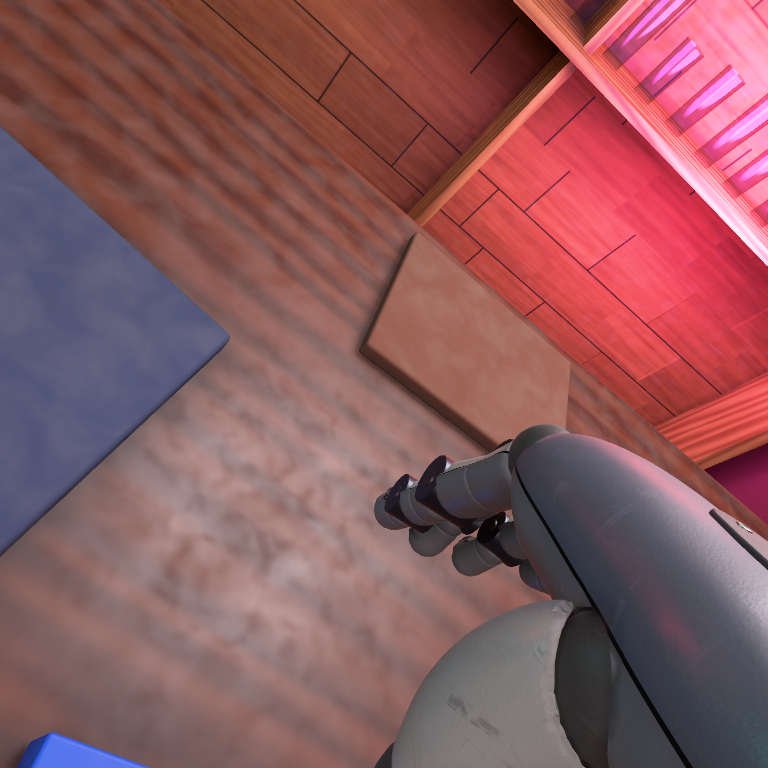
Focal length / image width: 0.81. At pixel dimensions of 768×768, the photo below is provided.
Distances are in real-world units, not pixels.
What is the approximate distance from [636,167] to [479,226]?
0.588 m

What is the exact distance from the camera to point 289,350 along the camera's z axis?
662 mm

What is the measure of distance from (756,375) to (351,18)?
2069mm

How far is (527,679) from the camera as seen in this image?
89 mm

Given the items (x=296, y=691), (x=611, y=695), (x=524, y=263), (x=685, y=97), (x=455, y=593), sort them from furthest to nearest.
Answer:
(x=524, y=263) > (x=685, y=97) > (x=455, y=593) > (x=296, y=691) > (x=611, y=695)

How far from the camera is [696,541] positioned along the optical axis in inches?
3.63

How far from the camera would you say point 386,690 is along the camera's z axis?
539 mm

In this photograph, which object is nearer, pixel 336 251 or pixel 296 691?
pixel 296 691

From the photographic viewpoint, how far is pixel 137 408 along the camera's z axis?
0.495 m

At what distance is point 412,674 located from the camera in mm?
562

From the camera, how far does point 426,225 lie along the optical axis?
2.494 meters

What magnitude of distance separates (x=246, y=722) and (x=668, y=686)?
45.8 cm

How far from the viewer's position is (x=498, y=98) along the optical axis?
2.104 metres

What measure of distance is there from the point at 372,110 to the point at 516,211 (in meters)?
0.643

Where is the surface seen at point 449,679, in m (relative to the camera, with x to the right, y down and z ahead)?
(0.010, 0.047, 0.099)

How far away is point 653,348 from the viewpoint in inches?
102.48

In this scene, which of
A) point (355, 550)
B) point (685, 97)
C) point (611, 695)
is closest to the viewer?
point (611, 695)

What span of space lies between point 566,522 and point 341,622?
0.479 metres

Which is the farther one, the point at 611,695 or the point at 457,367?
the point at 457,367

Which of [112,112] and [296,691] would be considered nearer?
[296,691]

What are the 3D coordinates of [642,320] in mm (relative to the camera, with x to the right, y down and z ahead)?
(1044, -257, 2528)

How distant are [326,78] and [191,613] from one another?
2140 mm

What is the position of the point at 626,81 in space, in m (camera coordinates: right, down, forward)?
(0.714, -0.891, 1.842)
